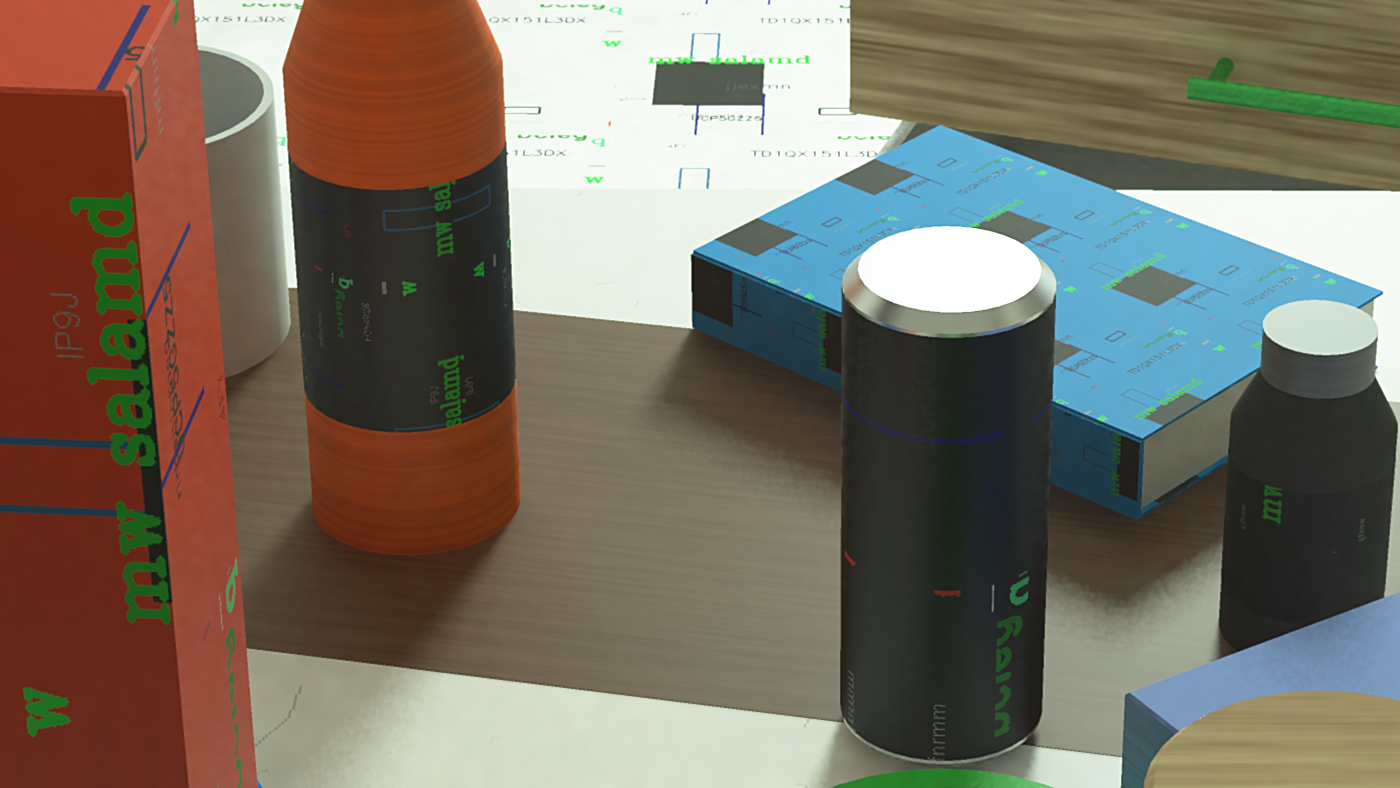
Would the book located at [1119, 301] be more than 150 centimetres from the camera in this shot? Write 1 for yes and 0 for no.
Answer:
0
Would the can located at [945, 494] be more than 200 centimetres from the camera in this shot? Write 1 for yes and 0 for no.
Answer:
0
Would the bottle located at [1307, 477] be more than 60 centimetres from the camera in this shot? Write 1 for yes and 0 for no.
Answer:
1
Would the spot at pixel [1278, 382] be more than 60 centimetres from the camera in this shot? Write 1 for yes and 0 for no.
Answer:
1
